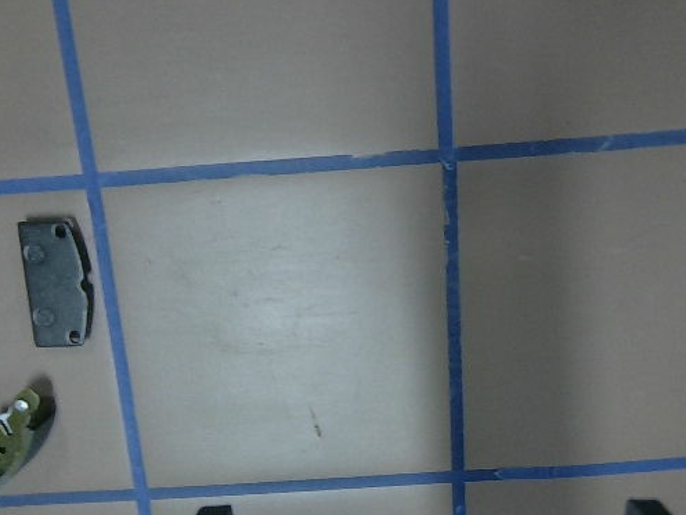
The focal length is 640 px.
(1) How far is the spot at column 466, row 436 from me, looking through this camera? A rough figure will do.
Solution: Somewhere near 47 cm.
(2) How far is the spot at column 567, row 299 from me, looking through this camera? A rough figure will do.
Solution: Somewhere near 44 cm.
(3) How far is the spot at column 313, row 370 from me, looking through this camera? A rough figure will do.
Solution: Somewhere near 46 cm.
